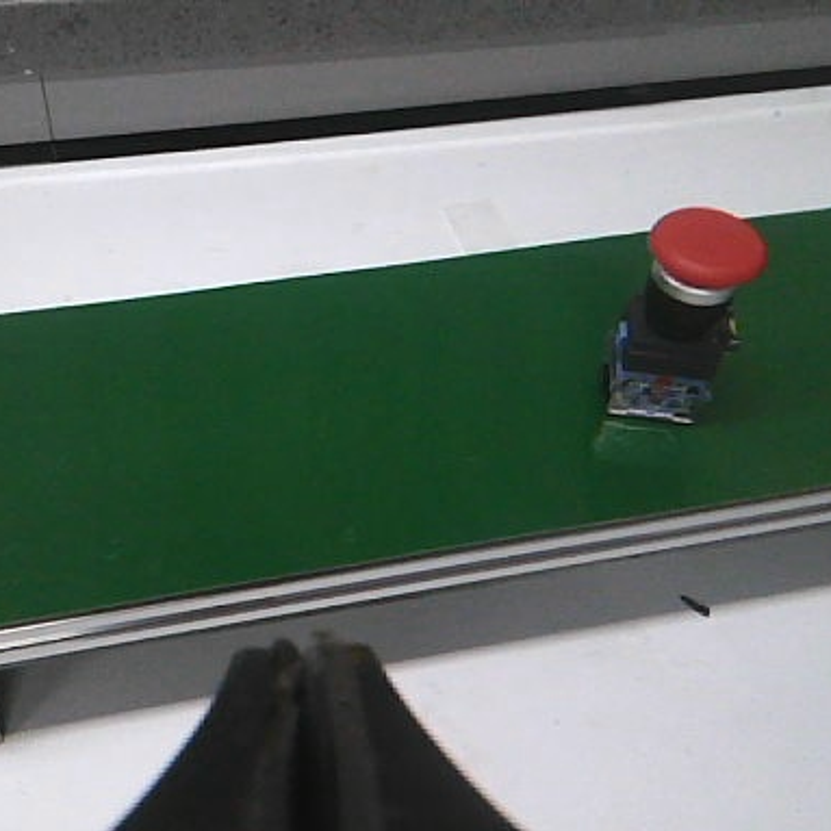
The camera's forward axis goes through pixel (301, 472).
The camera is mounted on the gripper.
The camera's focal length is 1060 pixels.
**Suppose the camera sits at the origin with axes x right, y up, z backward. Where, in centimeters, is the red button?**
(13.3, 7.3, -35.1)

